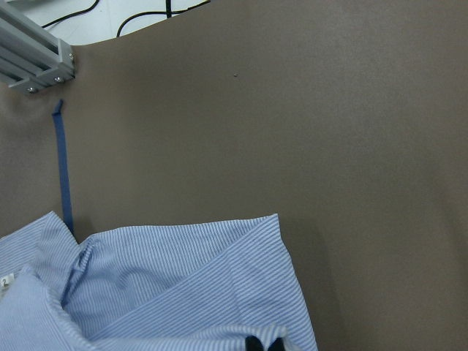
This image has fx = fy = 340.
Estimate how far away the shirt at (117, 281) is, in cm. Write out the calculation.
Real size ≈ 20.8 cm
Endpoints: (14, 281), (297, 282)
Apparent size = √((297 − 14)² + (282 − 281)²) = 283 px
Distance from the camera = focal length × real size ÷ apparent size = 340 × 20.8 ÷ 283 = 25.0 cm
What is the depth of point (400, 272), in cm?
24.0
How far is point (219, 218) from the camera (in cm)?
28.0
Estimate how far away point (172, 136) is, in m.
0.30
